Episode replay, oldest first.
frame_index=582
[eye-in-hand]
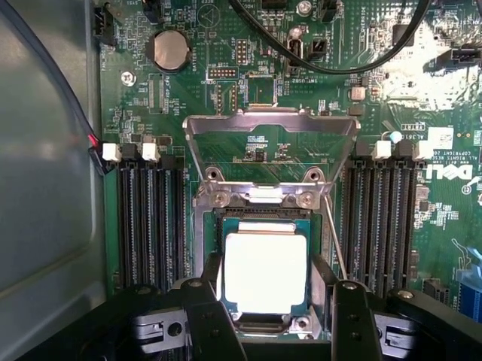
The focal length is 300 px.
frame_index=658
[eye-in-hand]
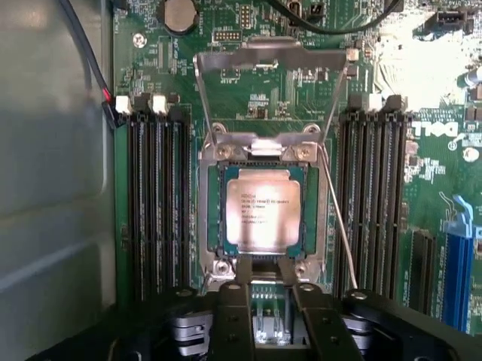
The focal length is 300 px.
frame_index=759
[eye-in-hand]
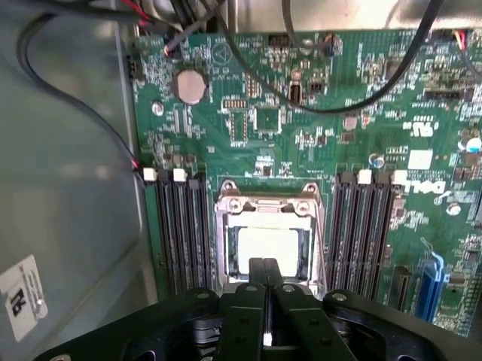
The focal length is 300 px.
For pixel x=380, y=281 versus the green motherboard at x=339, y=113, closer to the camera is the green motherboard at x=339, y=113.
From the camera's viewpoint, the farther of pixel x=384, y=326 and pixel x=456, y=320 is pixel x=456, y=320.
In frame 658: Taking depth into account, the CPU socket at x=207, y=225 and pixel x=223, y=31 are 116mm apart.
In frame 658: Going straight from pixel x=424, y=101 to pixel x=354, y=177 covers 60mm.
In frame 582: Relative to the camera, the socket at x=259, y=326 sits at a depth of 168mm.
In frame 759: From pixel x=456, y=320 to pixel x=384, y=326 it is 192mm.
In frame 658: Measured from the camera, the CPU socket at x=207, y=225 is 181mm away.
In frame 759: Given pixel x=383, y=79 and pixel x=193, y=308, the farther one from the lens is pixel x=383, y=79.
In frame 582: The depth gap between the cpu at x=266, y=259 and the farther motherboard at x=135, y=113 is 23mm.
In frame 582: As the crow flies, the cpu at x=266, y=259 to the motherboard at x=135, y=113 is 106mm.
